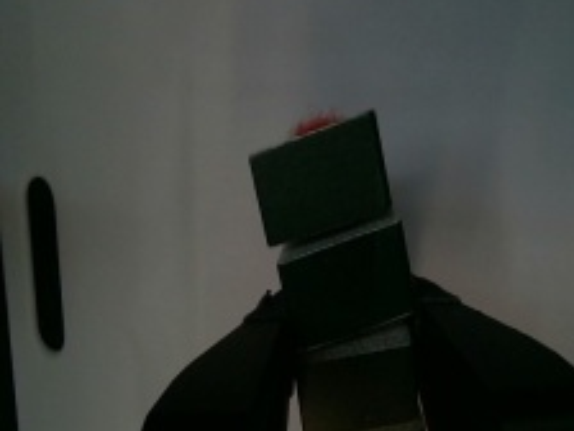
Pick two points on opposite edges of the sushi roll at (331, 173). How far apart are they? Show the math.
True size ≈ 3.1 cm
Endpoints: (258, 192), (382, 161)
Size in the image = sqrt((382 - 258)^2 + (192 - 161)^2) = 128 px
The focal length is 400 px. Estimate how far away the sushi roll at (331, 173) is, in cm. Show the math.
Depth = focal length * true size / size in the image = 400 * 3.1 / 128 = 9.7 cm
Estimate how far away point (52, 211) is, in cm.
21.8
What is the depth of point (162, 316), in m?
0.209
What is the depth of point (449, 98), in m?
0.162
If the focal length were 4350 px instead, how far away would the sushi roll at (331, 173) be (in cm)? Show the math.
Depth = focal length * true size / size in the image = 4350 * 3.1 / 128 = 105.4 cm
